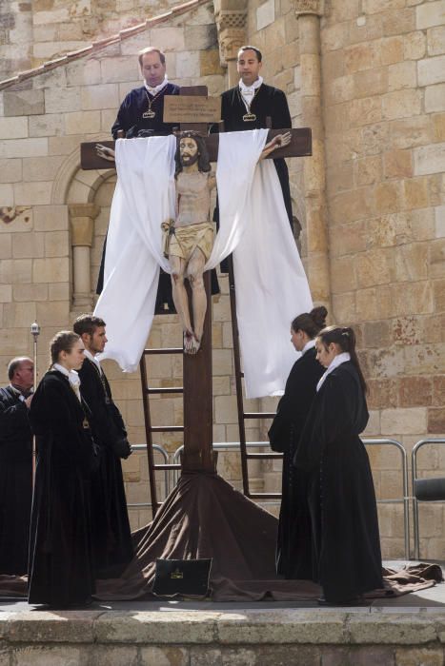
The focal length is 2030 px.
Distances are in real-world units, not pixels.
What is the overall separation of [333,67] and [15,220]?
436 cm

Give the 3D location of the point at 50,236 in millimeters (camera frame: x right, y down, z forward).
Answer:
(-1887, -1058, 22159)

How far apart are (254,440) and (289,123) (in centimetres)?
760

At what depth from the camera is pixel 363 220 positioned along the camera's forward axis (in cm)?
1935

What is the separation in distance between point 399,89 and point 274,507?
431 cm

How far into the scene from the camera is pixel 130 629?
34.6 feet

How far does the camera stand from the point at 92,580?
1187cm

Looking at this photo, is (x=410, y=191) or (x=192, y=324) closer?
(x=192, y=324)

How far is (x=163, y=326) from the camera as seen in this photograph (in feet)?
71.5

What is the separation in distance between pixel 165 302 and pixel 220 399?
7709 mm

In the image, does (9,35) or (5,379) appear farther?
(9,35)

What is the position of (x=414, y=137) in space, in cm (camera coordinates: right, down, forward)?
(180, -184, 1899)

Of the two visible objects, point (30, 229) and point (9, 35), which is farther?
point (9, 35)

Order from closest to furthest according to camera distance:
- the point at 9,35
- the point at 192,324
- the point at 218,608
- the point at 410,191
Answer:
the point at 218,608 < the point at 192,324 < the point at 410,191 < the point at 9,35

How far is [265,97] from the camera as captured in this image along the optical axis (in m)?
13.9

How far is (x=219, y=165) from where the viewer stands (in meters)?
13.3

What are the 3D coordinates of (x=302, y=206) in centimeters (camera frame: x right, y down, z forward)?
(80, -126, 2023)

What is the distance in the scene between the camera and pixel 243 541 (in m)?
12.8

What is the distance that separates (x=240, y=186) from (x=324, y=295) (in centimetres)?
639

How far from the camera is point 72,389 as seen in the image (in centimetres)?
1193

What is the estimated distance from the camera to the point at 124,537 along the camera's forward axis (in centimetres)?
1279

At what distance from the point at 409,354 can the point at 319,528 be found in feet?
24.2

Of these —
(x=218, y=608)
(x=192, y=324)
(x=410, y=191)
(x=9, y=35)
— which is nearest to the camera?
(x=218, y=608)
